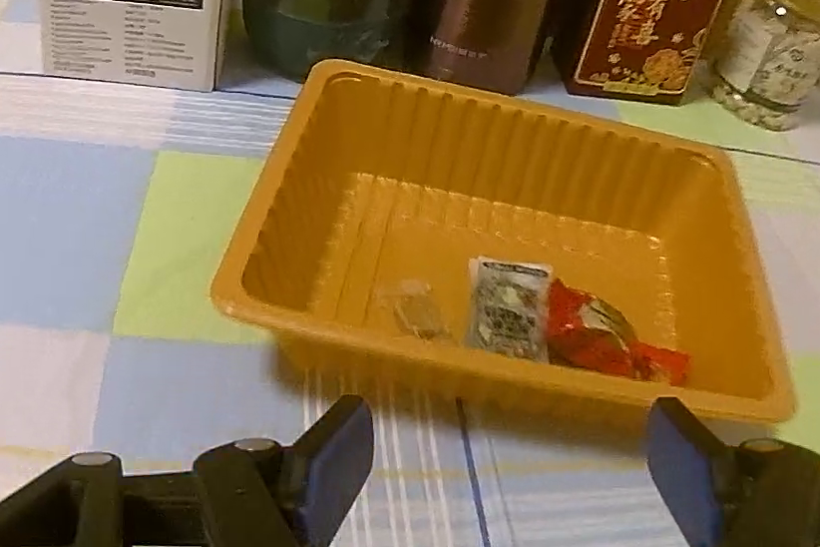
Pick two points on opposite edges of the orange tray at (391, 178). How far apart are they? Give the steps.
Physical span ~ 27.4 cm
Edges: (249, 201), (773, 313)
Span in pixels = sqrt((773 - 249)**2 + (313 - 201)**2) = 536 px
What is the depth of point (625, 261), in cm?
48.1
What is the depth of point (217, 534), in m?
0.07
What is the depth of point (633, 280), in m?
0.47
